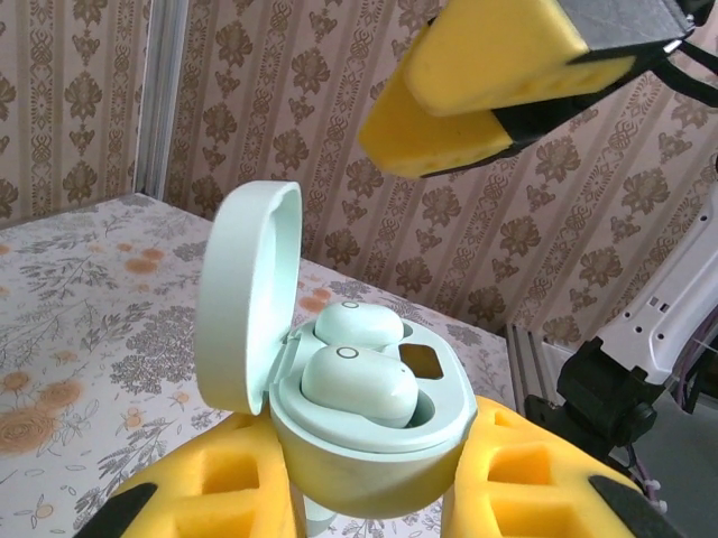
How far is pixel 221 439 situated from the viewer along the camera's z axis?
0.238 feet

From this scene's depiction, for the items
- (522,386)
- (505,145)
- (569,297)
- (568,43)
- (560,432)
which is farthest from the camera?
(569,297)

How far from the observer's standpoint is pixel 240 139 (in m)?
0.788

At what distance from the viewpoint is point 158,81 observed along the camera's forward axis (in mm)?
761

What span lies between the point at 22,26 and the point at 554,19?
0.678 m

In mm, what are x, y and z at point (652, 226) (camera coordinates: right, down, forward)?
(455, -67, 680)

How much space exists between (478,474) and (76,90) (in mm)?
777

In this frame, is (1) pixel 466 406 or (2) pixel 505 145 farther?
(2) pixel 505 145

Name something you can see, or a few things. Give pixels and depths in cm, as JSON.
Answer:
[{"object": "charging case", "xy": [376, 450], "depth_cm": 6.7}]

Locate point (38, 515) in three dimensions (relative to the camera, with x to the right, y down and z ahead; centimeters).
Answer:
(-21.6, 16.4, 28.9)

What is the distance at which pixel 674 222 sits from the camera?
2.200 feet

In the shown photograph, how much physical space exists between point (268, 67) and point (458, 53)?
0.711 m

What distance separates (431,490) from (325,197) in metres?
0.737

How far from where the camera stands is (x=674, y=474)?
54.5cm

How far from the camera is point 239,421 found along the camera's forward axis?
0.258 feet

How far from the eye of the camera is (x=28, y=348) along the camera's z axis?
1.337ft

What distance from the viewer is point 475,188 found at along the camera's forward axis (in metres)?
0.722

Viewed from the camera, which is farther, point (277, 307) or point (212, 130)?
point (212, 130)
